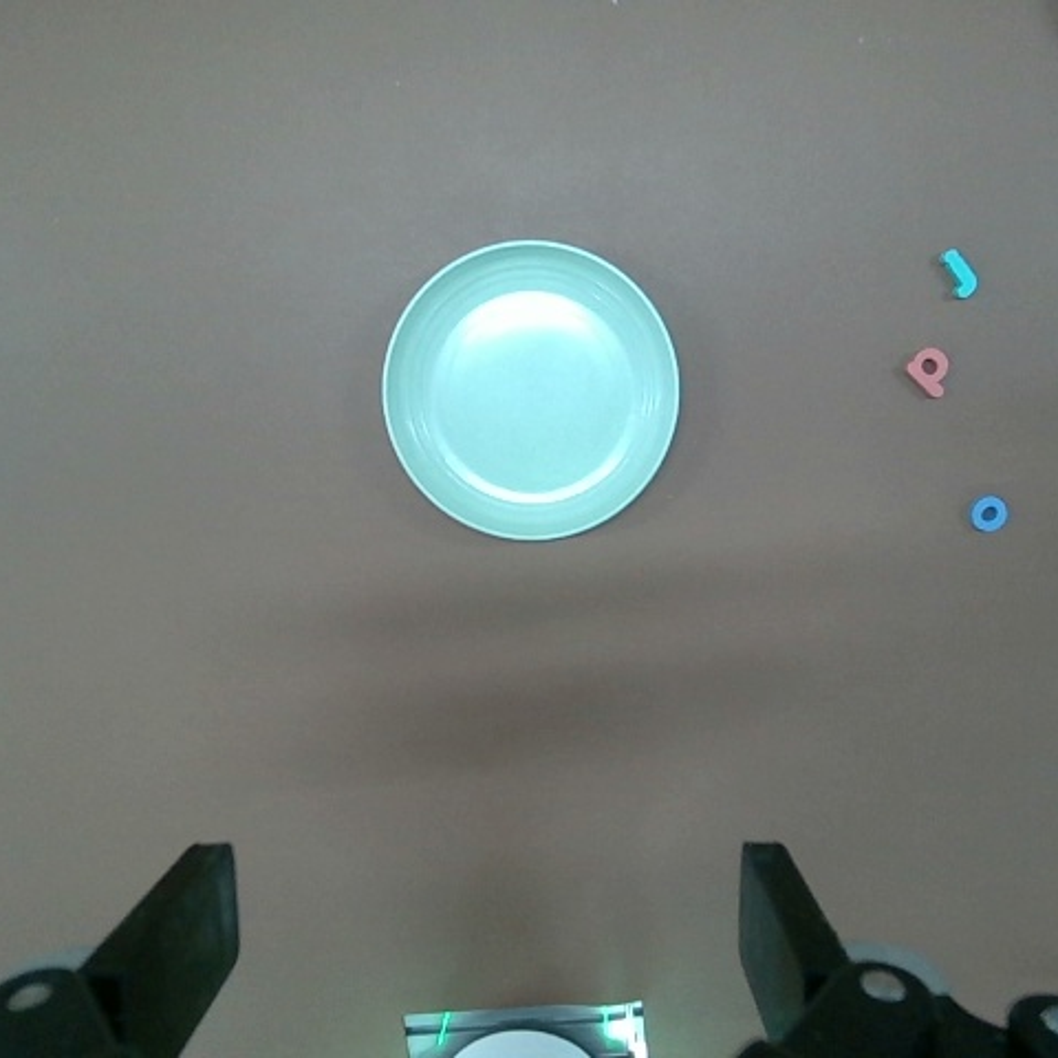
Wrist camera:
For the green plate, the width is 7.7 inches.
The estimated depth of the green plate from the camera is 23.0 inches.
